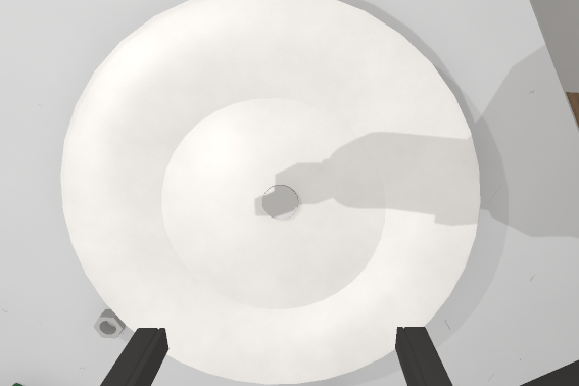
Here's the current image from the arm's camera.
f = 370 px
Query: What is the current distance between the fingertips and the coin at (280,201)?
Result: Roughly 4.7 inches
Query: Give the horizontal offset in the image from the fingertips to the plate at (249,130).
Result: Left 1.0 inches
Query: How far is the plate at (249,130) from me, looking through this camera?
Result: Roughly 9.5 inches
